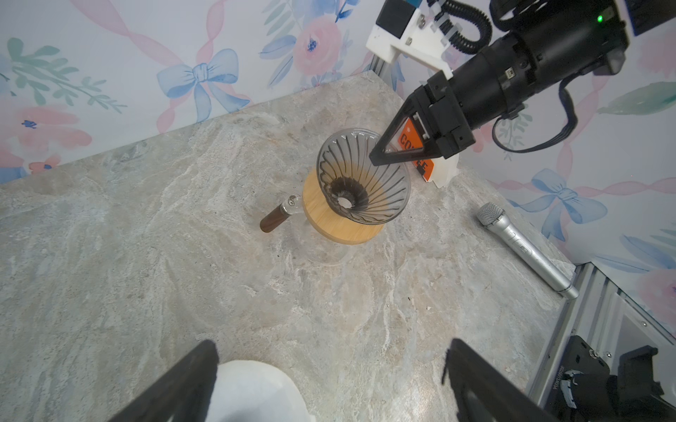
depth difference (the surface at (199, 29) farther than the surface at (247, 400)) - 0.20 metres.
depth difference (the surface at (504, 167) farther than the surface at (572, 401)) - 0.23 metres.
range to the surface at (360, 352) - 0.35 metres.
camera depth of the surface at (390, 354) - 0.36 metres.
